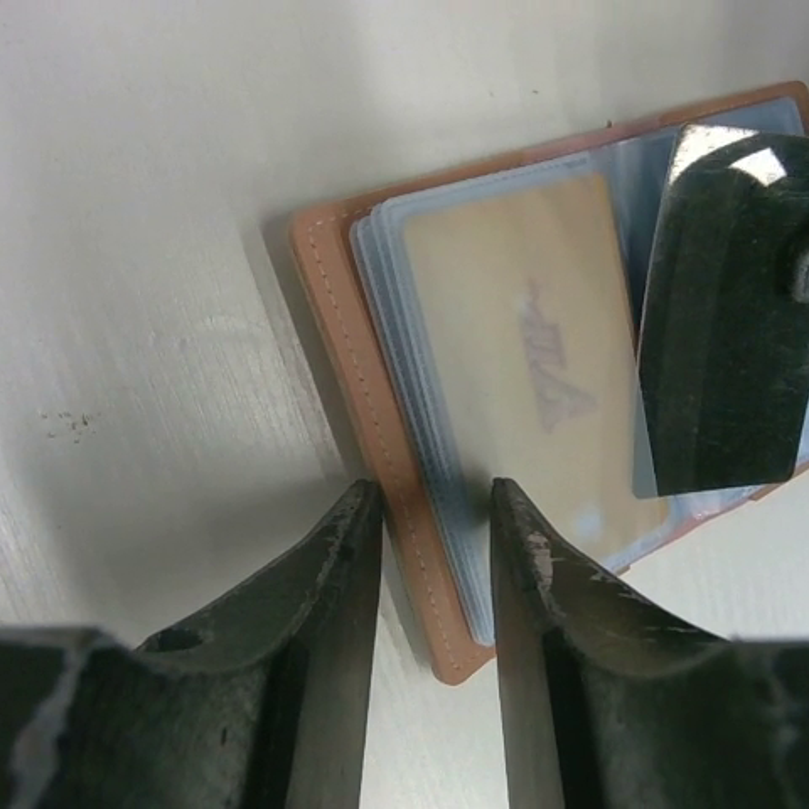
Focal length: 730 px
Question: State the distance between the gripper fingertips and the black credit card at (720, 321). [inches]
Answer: 3.2 in.

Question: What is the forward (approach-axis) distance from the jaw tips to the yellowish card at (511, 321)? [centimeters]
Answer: 2.9 cm.

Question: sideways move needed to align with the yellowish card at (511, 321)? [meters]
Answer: 0.016 m right.

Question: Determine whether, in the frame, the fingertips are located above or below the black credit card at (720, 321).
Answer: Below.

